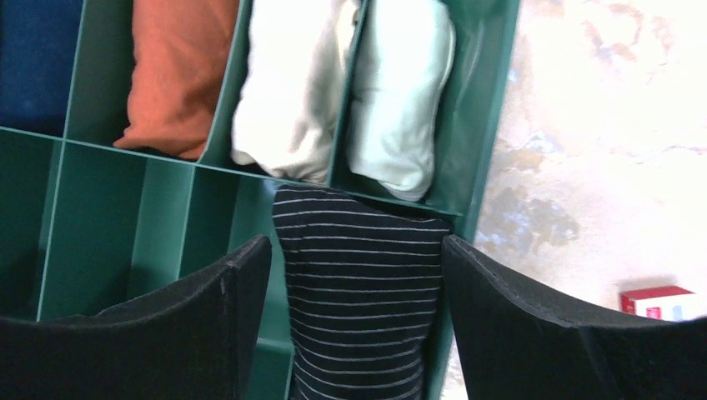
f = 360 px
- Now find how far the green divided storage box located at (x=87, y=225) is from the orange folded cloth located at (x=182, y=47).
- Approximately 0.101 m.
